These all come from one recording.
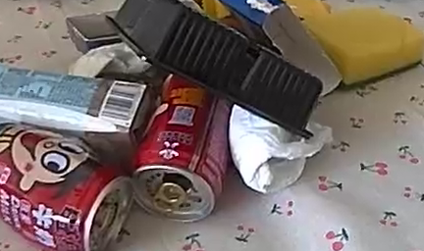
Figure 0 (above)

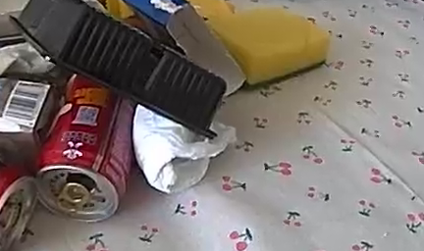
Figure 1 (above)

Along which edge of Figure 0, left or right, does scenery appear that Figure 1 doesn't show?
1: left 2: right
1: left
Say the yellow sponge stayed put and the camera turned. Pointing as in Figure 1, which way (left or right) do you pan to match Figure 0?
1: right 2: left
2: left
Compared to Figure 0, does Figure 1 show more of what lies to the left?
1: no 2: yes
1: no
